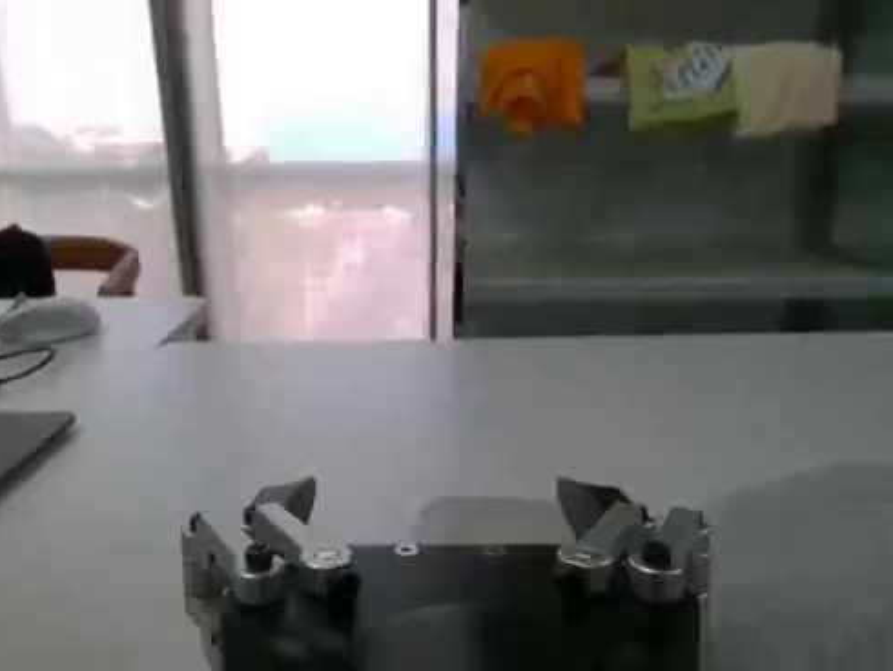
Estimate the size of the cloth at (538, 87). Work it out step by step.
Real span ≈ 17.2 cm
Edge pixels: (483, 87), (582, 87)
Apparent span = 582 - 483 = 99 px
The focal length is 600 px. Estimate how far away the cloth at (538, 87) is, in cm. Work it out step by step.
Distance = focal length * real span / apparent span = 600 * 17.2 / 99 = 104.2 cm
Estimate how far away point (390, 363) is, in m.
0.56
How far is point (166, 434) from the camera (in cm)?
42.2
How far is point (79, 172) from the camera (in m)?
1.70
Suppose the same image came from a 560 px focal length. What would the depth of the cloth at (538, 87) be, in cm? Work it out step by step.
Distance = focal length * real span / apparent span = 560 * 17.2 / 99 = 97.3 cm
